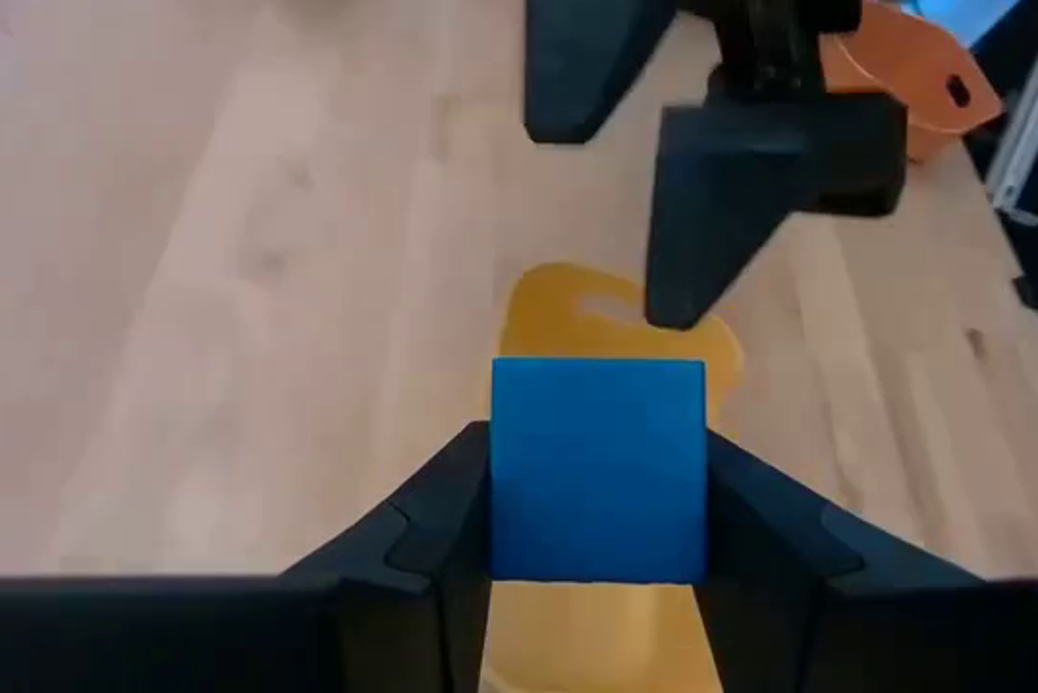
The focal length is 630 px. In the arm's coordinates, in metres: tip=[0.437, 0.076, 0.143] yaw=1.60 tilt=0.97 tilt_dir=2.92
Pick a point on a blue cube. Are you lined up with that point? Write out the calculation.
Blue cube: at (597, 470)
Where the gripper would land if it went straight down: (585, 463)
Error right in the picture ≈ -0.008 m
Error up in the picture ≈ -0.012 m
Picture right, in the arm's axes = (cos(yaw), sin(yaw)) = (cos(1.60), sin(1.60)) = (-0.029, 1.000)
Picture up, in the arm's axes = (-sin(yaw), cos(yaw)) = (-1.000, -0.029)
Move = error right * picture right + error up * picture up = -0.008 * (-0.029, 1.000) + (-0.012) * (-1.000, -0.029) = (0.012, -0.008) m
New position = tip + move = (0.437, 0.076) + (0.012, -0.008) = (0.449, 0.068) m
Length of the move = sqrt(0.012^2 + (-0.008)^2) = 0.014 m
Lined up (within 0.02 m)? 0.014 < 0.02, so yes
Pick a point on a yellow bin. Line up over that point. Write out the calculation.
Yellow bin: at (616, 325)
Where the gripper would land if it went straight down: (585, 463)
Error right in the picture ≈ 0.065 m
Error up in the picture ≈ 0.114 m
Picture right, in the arm's axes = (cos(yaw), sin(yaw)) = (cos(1.60), sin(1.60)) = (-0.029, 1.000)
Picture up, in the arm's axes = (-sin(yaw), cos(yaw)) = (-1.000, -0.029)
Move = error right * picture right + error up * picture up = 0.065 * (-0.029, 1.000) + 0.114 * (-1.000, -0.029) = (-0.116, 0.062) m
New position = tip + move = (0.437, 0.076) + (-0.116, 0.062) = (0.321, 0.138) m
Length of the move = sqrt((-0.116)^2 + 0.062^2) = 0.132 m
Already lined up (within 0.02 m)? 0.132 >= 0.02, so no
